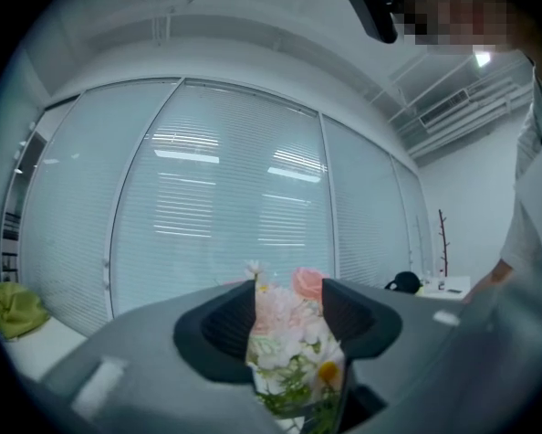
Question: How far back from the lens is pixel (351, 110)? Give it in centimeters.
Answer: Close to 120.1 centimeters.

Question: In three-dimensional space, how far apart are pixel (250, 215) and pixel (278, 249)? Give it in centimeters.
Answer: The distance is about 22.0 centimeters.

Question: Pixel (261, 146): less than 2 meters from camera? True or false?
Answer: true

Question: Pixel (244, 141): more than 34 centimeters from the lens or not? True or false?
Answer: true

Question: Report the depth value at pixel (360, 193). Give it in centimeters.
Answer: 93.1 centimeters.

